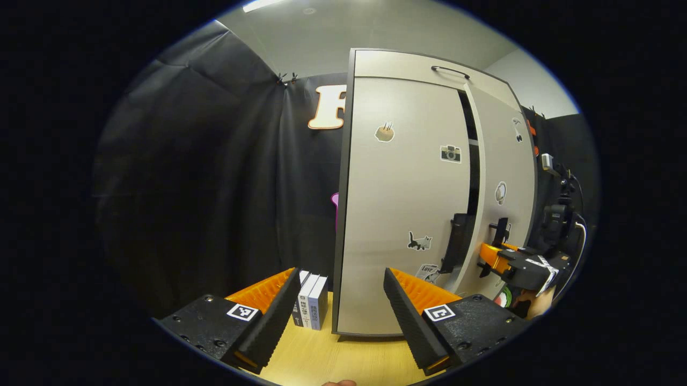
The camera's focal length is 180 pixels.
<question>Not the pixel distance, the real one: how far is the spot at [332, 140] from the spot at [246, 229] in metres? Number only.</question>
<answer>0.578</answer>
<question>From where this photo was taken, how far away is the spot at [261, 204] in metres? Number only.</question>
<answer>0.694</answer>
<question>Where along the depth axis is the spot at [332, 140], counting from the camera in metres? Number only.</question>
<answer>0.758</answer>
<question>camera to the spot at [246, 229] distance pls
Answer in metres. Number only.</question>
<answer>0.596</answer>
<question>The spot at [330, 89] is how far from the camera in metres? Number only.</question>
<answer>0.714</answer>
